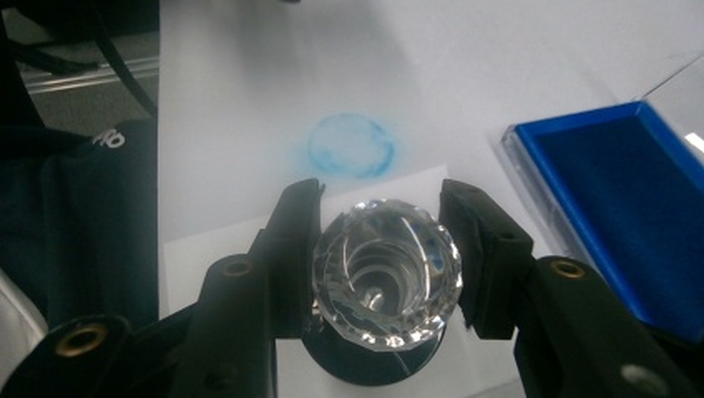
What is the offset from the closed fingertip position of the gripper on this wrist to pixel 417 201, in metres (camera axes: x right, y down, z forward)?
(0.026, -0.005, 0.077)

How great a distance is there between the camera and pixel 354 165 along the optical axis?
200mm

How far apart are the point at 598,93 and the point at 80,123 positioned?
4.093 feet

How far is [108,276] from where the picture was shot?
0.19 metres

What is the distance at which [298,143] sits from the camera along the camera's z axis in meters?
0.21

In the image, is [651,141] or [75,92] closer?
[651,141]

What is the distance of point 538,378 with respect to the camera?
62 millimetres

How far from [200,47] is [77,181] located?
11.7cm

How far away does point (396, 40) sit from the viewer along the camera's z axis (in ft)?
0.82

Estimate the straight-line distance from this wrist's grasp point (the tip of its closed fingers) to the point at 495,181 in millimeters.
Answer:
111

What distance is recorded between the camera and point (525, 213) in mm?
188

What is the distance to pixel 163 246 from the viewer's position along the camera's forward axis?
0.17 m

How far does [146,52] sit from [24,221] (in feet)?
3.71

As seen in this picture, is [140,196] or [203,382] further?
[140,196]

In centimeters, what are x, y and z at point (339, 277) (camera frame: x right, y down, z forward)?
(-0.2, 1.7, 7.6)

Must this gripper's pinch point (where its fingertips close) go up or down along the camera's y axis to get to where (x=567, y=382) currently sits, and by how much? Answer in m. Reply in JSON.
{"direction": "down", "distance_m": 0.019}

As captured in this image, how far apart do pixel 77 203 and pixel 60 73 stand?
123.5cm

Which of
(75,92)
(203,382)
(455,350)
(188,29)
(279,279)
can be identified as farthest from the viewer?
(75,92)

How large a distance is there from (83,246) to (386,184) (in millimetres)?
171

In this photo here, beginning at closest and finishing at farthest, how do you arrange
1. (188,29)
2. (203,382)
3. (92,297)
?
(203,382) → (92,297) → (188,29)

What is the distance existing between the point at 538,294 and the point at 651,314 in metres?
0.13

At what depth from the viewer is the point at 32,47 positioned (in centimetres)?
115.7

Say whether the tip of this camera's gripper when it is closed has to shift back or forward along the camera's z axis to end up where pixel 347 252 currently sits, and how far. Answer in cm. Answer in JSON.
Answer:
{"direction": "back", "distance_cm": 3.3}

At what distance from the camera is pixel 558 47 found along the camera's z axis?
0.25m

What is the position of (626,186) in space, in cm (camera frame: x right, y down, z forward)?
(13.9, -0.6, 18.1)

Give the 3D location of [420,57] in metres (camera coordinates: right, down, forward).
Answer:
(0.047, -0.096, 0.243)
